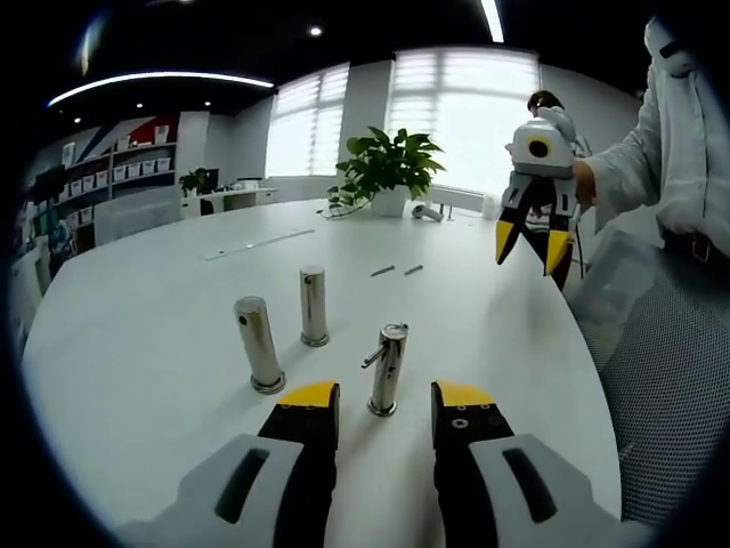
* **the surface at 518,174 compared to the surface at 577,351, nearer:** the surface at 577,351
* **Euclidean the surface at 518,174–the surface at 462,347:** 22.3 cm
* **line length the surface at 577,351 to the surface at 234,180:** 570.8 cm
